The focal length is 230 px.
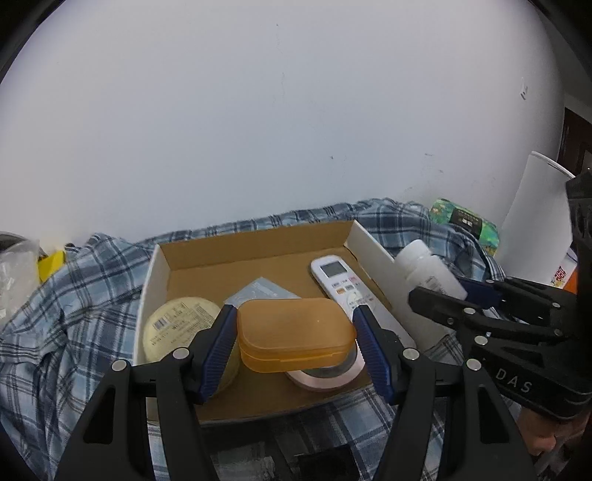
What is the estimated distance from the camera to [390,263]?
0.733ft

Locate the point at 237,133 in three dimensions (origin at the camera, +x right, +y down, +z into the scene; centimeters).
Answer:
(-7.7, -15.3, 26.5)

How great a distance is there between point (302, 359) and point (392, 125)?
1.310 ft

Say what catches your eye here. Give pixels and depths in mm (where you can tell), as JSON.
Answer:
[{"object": "white remote", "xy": [342, 283], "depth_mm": 226}, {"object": "pink tape roll", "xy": [326, 376], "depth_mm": 148}, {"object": "white cylinder", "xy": [537, 222]}, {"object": "open cardboard box", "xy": [259, 252], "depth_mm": 263}, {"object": "small grey box", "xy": [261, 291], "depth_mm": 198}, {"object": "round yellow tin", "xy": [181, 326], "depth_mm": 136}]

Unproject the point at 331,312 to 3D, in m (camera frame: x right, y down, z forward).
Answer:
(0.020, 0.035, 0.122)

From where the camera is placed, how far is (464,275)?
235 millimetres

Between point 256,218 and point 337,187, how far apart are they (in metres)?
0.148

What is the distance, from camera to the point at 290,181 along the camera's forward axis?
1.103 ft

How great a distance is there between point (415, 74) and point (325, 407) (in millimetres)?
500

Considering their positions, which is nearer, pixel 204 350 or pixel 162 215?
pixel 204 350

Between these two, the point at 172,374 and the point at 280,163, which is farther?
the point at 280,163

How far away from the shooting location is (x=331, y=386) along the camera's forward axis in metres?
0.142

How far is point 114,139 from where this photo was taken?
0.195m

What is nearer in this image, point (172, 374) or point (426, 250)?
point (172, 374)

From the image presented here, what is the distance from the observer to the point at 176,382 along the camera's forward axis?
0.058 meters

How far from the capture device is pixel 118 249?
0.219 meters

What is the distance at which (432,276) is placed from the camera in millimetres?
134

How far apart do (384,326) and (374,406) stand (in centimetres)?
7.3
